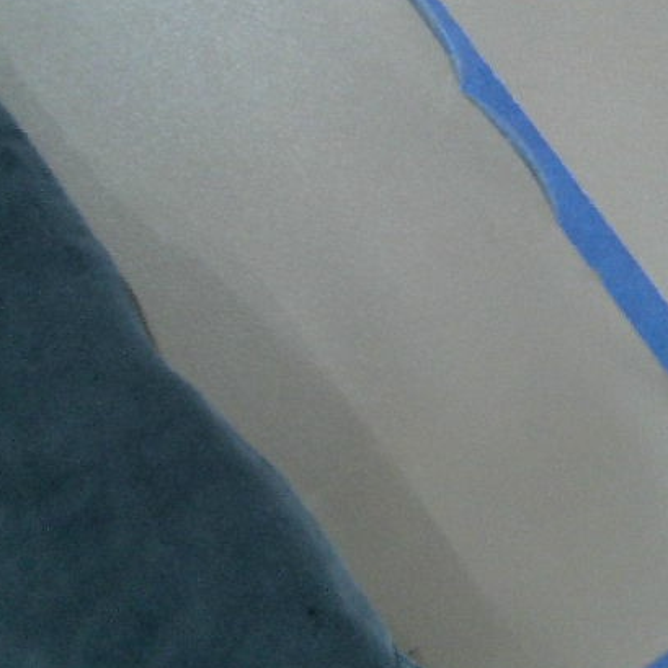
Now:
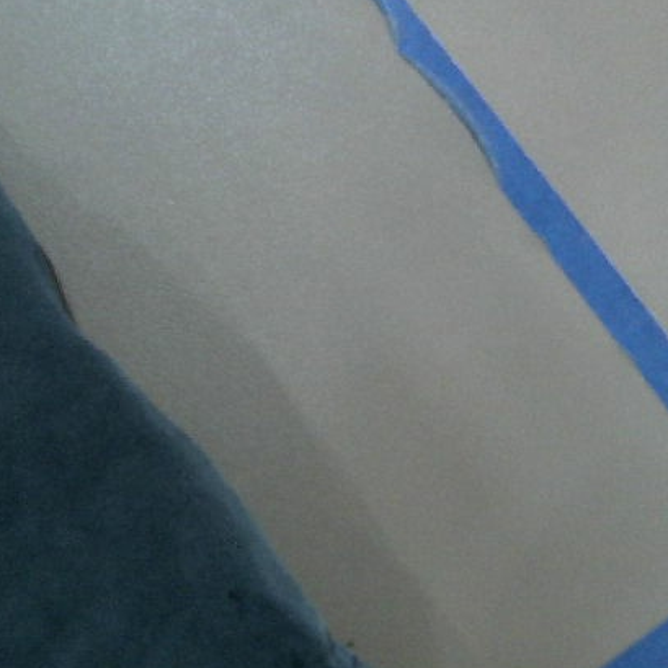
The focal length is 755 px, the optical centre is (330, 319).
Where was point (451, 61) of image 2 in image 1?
[511, 100]
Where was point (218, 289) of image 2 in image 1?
[291, 319]
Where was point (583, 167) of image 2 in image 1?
[635, 204]
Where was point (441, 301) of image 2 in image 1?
[501, 331]
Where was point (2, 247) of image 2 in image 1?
[93, 283]
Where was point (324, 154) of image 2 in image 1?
[390, 190]
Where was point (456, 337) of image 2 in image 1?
[515, 365]
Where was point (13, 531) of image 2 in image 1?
[110, 546]
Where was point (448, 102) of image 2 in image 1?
[507, 140]
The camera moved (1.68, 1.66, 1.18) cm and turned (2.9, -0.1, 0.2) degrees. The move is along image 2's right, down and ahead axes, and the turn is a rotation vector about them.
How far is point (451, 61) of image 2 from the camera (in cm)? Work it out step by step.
Match in image 1: (511, 100)
Lens distortion: small
Without the rotation = (511, 100) rotated by (-2.9, 0.1, -0.2) degrees = (509, 140)
Shift in y = 140 - 61 = 79 px
Pixels from centre = 140 - 319 = -179 px
Depth = (focal length * move down - pixels from centre * move ahead) / shift = (755 * 1.66 - (-179) * 1.18) / 79 = (1253.3 - (-211.22)) / 79 = 1464.52 / 79 = 18.5 cm
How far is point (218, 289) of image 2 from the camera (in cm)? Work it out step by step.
Match in image 1: (291, 319)
Lens distortion: small
Without the rotation = (291, 319) rotated by (-2.9, 0.1, -0.2) degrees = (292, 357)
Shift in x = 292 - 218 = 74 px
Pixels from centre = 292 - 330 = -38 px
Depth = (focal length * move right - pixels from centre * move ahead) / shift = (755 * 1.68 - (-38) * 1.18) / 74 = (1268.4 - (-44.84)) / 74 = 1313.24 / 74 = 17.7 cm
